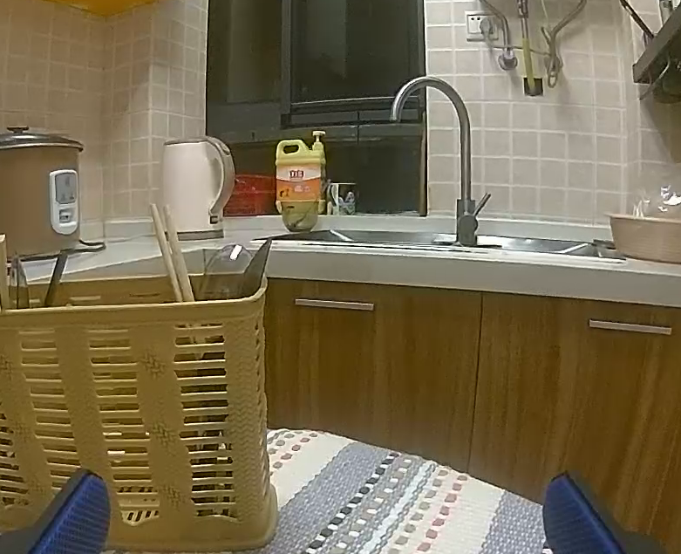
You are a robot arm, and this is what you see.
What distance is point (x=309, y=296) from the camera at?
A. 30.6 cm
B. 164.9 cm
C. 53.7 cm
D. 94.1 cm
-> D
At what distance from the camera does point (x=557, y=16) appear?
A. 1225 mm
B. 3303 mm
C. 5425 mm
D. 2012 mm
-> A
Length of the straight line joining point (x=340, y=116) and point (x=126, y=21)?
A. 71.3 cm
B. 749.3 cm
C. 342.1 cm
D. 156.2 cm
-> A
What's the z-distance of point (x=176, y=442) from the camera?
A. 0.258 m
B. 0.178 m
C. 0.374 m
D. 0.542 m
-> A
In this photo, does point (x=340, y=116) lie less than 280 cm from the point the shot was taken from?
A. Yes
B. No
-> A
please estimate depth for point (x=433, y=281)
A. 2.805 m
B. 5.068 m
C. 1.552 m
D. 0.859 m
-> D
